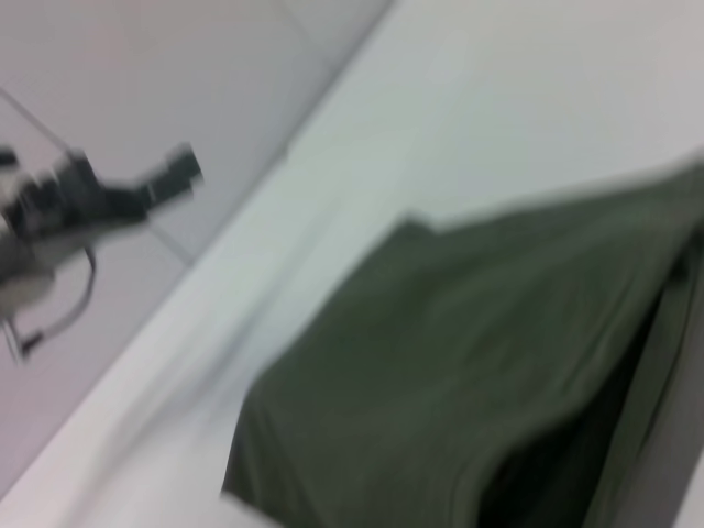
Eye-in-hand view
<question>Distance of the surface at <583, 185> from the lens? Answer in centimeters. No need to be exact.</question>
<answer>41</answer>
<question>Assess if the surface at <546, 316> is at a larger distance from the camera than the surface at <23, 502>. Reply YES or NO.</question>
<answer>NO</answer>
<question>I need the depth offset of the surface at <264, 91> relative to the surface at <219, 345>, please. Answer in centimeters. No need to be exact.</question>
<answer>35</answer>
